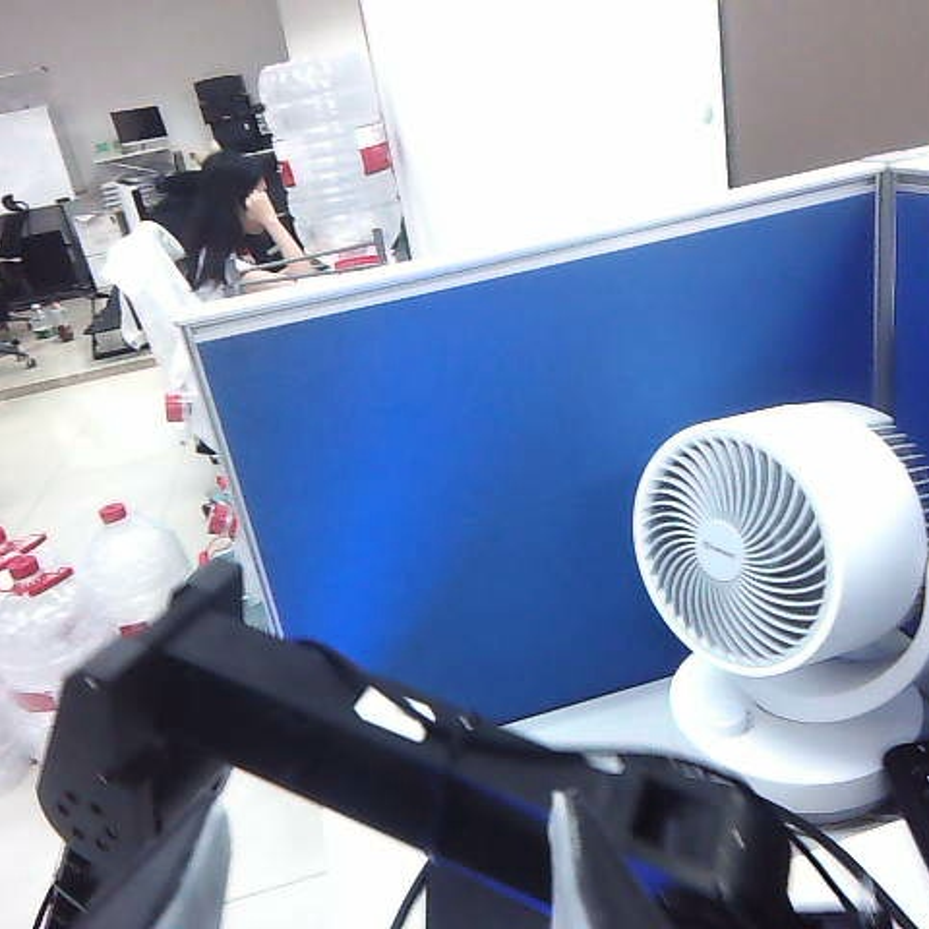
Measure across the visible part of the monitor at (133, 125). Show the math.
Physical span ≈ 27.0 cm
Endpoints: (114, 128), (160, 122)
Span in pixels = sqrt((160 - 114)^2 + (128 - 122)^2) = 46 px
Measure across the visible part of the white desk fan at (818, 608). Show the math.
Physical span ≈ 30.7 cm
Endpoints: (773, 409), (864, 807)
Span in pixels = sqrt((864 - 773)^2 + (807 - 409)^2) = 408 px
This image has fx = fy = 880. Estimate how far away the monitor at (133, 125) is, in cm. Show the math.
Distance from the camera = focal length * physical span / span in pixels = 880 * 27.0 / 46 = 516.5 cm
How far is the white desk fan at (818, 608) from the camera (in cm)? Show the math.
Distance from the camera = focal length * physical span / span in pixels = 880 * 30.7 / 408 = 66.2 cm
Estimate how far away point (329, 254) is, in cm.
204.9
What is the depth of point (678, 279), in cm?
74.0
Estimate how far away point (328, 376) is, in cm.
69.9
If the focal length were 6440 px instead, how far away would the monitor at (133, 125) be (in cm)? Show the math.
Distance from the camera = focal length * physical span / span in pixels = 6440 * 27.0 / 46 = 3780.0 cm
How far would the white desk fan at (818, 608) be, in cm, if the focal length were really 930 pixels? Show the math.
Distance from the camera = focal length * physical span / span in pixels = 930 * 30.7 / 408 = 70.0 cm
